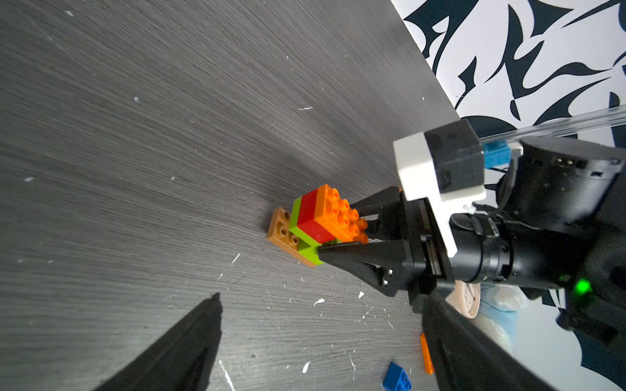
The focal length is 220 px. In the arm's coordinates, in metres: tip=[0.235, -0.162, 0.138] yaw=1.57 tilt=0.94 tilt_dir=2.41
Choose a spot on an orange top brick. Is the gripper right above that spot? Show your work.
Orange top brick: pixel (338, 213)
Where the gripper would land: (219, 272)
Gap right in the picture: about 0.067 m
Gap up in the picture: about 0.045 m
Picture right, in the arm's axes = (cos(yaw), sin(yaw)) = (cos(1.57), sin(1.57)) = (0.001, 1.000)
Picture up, in the arm's axes = (-sin(yaw), cos(yaw)) = (-1.000, 0.001)
Move = gap right * picture right + gap up * picture up = 0.067 * (0.001, 1.000) + 0.045 * (-1.000, 0.001) = (-0.045, 0.067) m
Target = tip + move = (0.235, -0.162) + (-0.045, 0.067) = (0.190, -0.095) m
Distance to move = sqrt((-0.045)^2 + 0.067^2) = 0.081 m
Lined up (within 0.02 m)? 0.081 >= 0.02, so no
